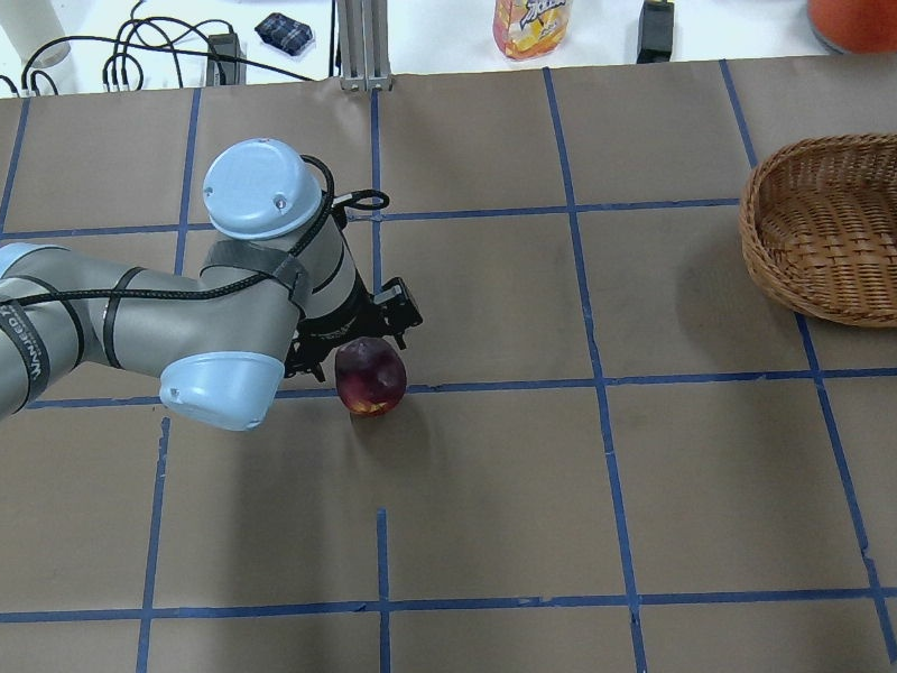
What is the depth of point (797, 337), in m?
0.882
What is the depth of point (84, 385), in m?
0.909
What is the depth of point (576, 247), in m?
0.949
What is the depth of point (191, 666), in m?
0.772
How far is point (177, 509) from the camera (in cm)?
83.8
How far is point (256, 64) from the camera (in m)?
1.208
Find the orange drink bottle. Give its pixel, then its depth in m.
(521, 30), 1.142 m
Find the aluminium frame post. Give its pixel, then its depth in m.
(363, 47), 1.001 m
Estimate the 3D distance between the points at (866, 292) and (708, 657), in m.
0.461
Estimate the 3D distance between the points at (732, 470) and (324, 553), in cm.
43.9
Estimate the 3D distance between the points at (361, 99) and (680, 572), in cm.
71.2
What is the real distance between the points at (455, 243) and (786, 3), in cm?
72.7
